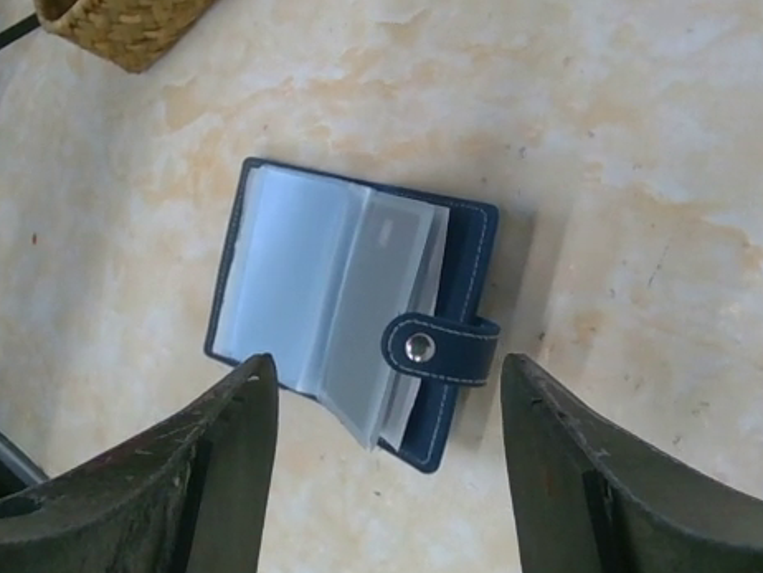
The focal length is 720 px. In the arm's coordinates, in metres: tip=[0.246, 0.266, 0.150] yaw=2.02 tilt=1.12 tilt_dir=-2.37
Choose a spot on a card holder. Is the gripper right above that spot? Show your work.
Card holder: pixel (435, 347)
Where the gripper would land: (598, 374)
Error right in the image ≈ -0.042 m
Error up in the image ≈ 0.009 m
Image right, in the arm's axes = (cos(yaw), sin(yaw)) = (cos(2.02), sin(2.02)) = (-0.434, 0.901)
Image up, in the arm's axes = (-sin(yaw), cos(yaw)) = (-0.901, -0.434)
Move = error right × image right + error up × image up = -0.042 × (-0.434, 0.901) + 0.009 × (-0.901, -0.434) = (0.010, -0.042) m
Target = tip + move = (0.246, 0.266) + (0.010, -0.042) = (0.256, 0.224) m
Length of the move = √(0.010² + (-0.042)²) = 0.043 m
Lined up (within 0.02 m)? 0.043 ≥ 0.02, so no
